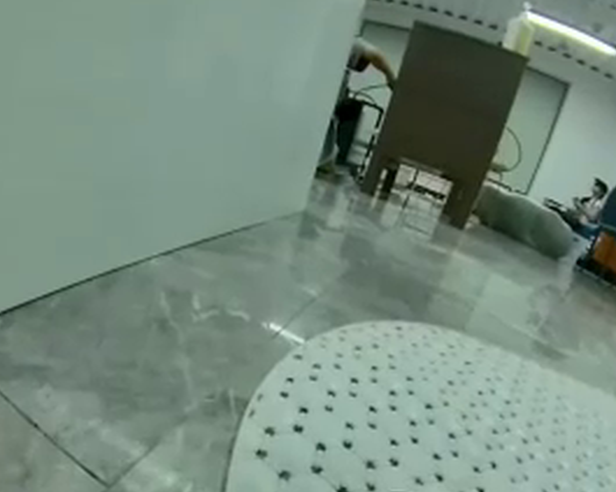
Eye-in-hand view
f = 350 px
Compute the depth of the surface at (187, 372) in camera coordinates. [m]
The surface at (187, 372) sits about 0.158 meters away.
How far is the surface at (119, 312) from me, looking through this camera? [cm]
It's roughly 19.0 centimeters from the lens.
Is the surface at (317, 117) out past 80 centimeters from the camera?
Nope
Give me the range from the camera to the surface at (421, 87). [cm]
It's about 139.3 centimeters away.
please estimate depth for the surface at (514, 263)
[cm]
That's 105.5 centimeters.
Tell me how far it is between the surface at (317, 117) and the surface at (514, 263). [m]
I get 0.836 meters.
